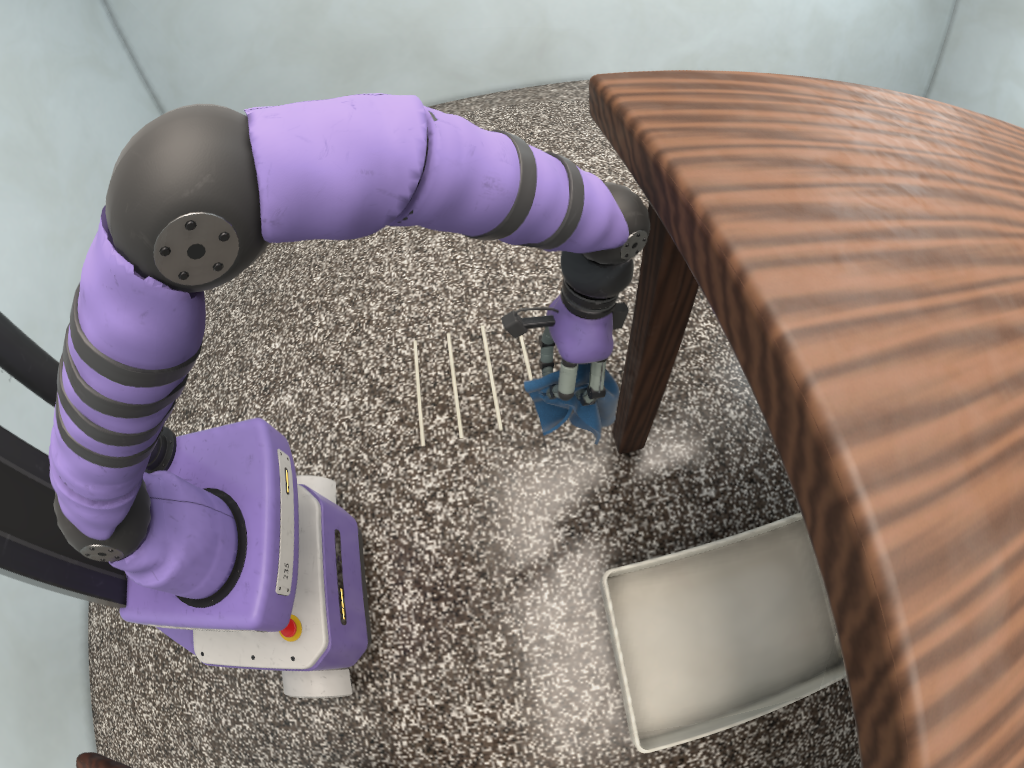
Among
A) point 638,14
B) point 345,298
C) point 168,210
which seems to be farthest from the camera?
point 638,14

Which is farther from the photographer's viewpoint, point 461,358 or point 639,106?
point 461,358

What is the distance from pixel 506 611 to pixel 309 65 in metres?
2.284

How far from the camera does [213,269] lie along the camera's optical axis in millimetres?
177

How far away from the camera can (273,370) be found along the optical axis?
120.2 centimetres

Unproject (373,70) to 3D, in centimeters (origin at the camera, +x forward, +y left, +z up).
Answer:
(171.5, 65.2, 147.5)

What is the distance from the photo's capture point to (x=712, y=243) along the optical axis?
269 mm

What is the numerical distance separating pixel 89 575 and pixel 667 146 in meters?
0.832

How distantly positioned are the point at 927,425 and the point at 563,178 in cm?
28.0

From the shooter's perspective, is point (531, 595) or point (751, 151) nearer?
point (751, 151)

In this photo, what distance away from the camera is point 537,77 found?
6.235ft

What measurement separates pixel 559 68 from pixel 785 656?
244.3cm

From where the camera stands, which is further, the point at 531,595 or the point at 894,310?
the point at 531,595

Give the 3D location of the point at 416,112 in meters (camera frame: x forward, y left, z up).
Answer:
(0.200, 0.049, 0.138)

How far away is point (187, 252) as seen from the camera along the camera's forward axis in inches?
6.34

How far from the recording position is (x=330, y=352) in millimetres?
1205

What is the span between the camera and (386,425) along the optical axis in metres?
1.067

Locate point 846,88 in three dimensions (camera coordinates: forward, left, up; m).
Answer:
(0.389, -0.437, 0.386)

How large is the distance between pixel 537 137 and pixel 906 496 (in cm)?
182.8

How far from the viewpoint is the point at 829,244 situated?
0.818 feet

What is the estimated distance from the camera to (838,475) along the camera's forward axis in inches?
7.14

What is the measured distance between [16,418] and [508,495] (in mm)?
1470

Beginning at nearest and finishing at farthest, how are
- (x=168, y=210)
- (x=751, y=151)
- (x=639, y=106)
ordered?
(x=168, y=210) → (x=751, y=151) → (x=639, y=106)
